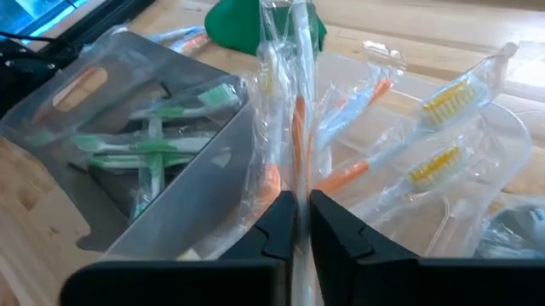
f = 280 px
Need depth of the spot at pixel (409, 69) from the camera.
Approx. 0.263 m

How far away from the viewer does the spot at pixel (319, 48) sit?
Approx. 0.308 m

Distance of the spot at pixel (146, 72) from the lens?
Approx. 0.322 m

